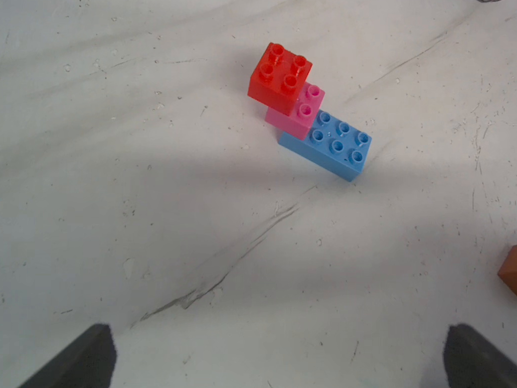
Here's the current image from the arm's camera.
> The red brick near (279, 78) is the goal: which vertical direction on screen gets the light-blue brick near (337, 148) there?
up
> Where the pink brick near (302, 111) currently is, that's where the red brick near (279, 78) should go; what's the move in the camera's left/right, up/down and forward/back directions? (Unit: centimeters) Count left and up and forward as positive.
(-1.5, -1.8, 1.5)
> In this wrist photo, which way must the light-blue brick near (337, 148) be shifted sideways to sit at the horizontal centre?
left
